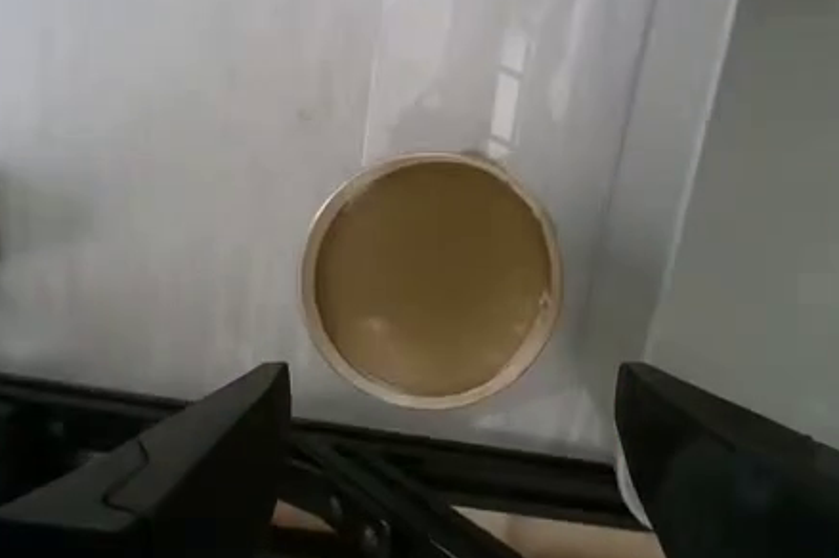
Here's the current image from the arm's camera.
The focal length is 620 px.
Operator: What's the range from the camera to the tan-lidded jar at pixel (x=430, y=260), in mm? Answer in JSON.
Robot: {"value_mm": 145}
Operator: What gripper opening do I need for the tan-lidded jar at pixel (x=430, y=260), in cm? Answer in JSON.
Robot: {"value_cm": 6}
